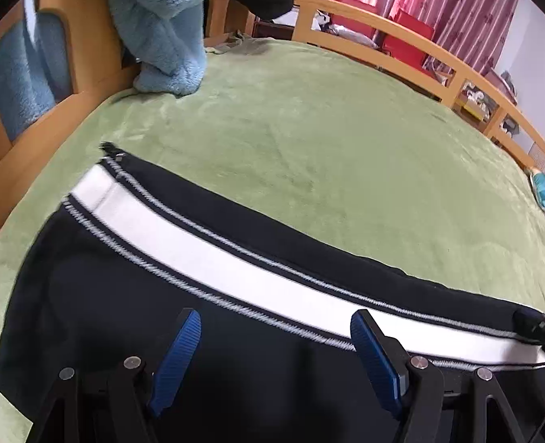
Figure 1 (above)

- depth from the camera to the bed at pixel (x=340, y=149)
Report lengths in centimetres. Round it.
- about 35 cm
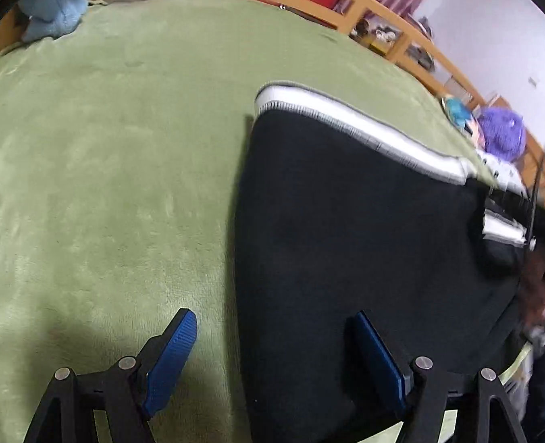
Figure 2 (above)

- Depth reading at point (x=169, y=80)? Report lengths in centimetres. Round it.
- about 21 cm
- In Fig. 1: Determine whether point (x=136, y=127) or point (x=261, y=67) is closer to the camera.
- point (x=136, y=127)
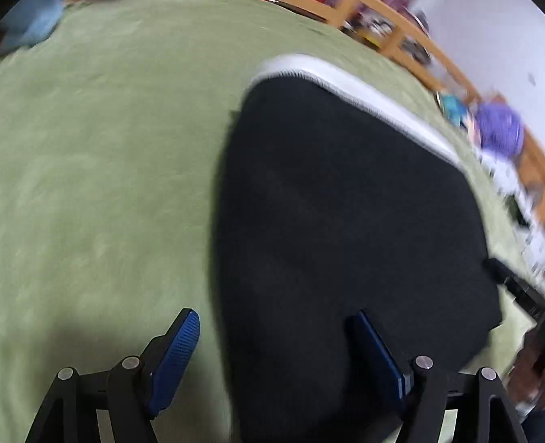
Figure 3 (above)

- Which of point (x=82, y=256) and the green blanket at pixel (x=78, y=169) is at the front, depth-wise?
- point (x=82, y=256)
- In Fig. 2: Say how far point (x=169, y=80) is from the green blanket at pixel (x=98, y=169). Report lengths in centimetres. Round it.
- about 14 cm
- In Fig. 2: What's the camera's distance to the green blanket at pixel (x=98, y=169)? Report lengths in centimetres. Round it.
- about 13 cm
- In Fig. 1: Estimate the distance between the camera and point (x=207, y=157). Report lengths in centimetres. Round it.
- about 28 cm
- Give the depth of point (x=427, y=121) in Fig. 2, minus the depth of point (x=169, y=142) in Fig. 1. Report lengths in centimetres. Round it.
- 28 cm
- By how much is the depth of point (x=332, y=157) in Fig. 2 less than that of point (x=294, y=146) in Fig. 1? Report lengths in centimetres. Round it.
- 15 cm
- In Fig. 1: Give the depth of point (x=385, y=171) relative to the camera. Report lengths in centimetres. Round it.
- about 34 cm
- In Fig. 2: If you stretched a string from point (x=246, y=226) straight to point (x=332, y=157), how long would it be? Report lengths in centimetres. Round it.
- about 9 cm
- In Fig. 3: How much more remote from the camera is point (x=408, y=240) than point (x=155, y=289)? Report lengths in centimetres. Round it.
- about 3 cm
